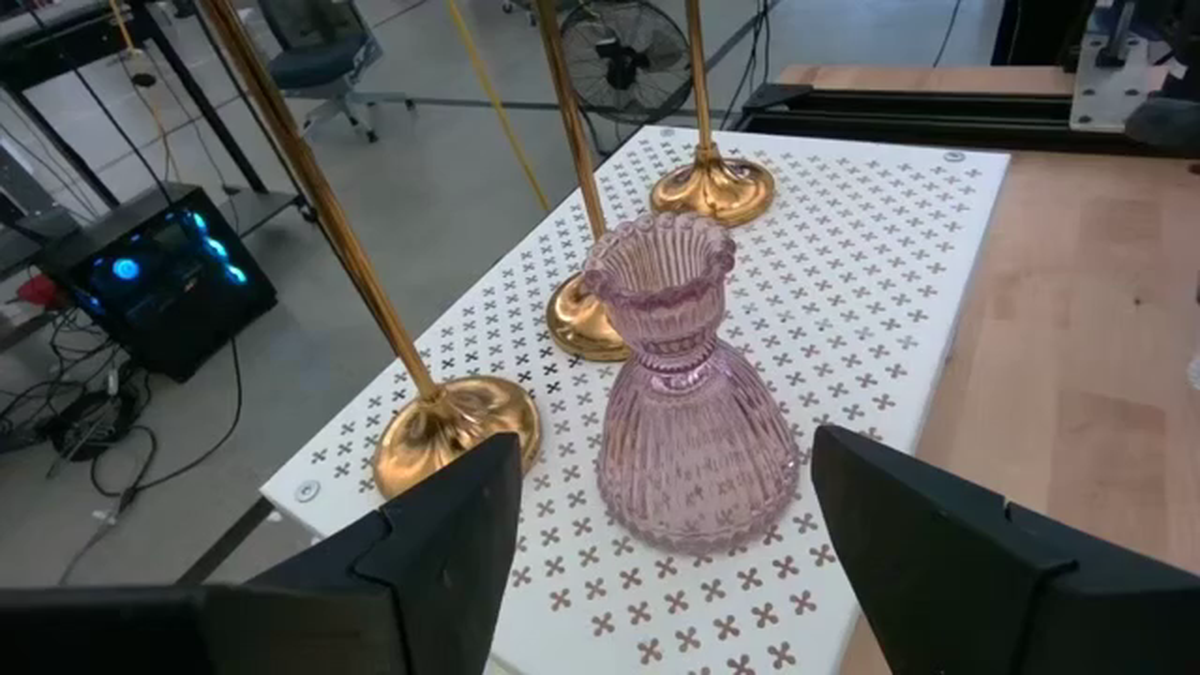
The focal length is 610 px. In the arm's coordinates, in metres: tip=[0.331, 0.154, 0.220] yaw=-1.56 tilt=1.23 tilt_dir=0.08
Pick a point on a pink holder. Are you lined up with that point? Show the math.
Pink holder: at (685, 404)
Going straight down, the gripper lands at: (703, 658)
Error right in the picture ≈ 0.005 m (measured parallel to the ground, though from here the point appears left of the landing spot)
Error up in the picture ≈ 0.046 m
Picture right, in the arm's axes = (cos(yaw), sin(yaw)) = (cos(-1.56), sin(-1.56)) = (0.011, -1.000)
Picture up, in the arm's axes = (-sin(yaw), cos(yaw)) = (1.000, 0.011)
Move = error right × picture right + error up × picture up = 0.005 × (0.011, -1.000) + 0.046 × (1.000, 0.011) = (0.046, -0.004) m
New position = tip + move = (0.331, 0.154) + (0.046, -0.004) = (0.377, 0.150) m
Length of the move = √(0.046² + (-0.004)²) = 0.046 m
Lined up (within 0.02 m)? 0.046 ≥ 0.02, so no
